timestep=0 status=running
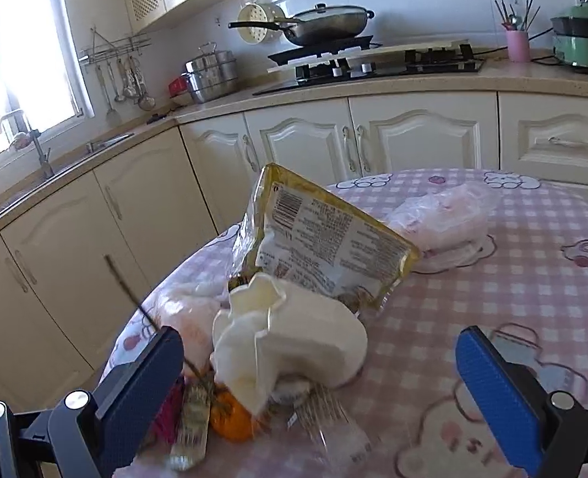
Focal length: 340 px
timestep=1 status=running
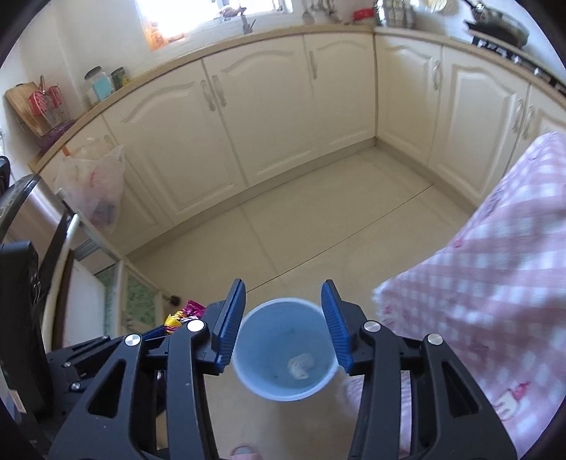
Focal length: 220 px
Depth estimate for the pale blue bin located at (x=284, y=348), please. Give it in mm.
Looks like 563 millimeters.
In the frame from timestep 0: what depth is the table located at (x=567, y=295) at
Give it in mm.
About 203 millimeters.
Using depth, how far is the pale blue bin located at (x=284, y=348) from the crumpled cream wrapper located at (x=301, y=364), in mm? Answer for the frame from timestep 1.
Around 68 millimeters, point to point.
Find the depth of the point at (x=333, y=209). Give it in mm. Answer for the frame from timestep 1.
About 986 millimeters.
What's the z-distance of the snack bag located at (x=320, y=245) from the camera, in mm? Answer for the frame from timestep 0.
245 millimeters from the camera.
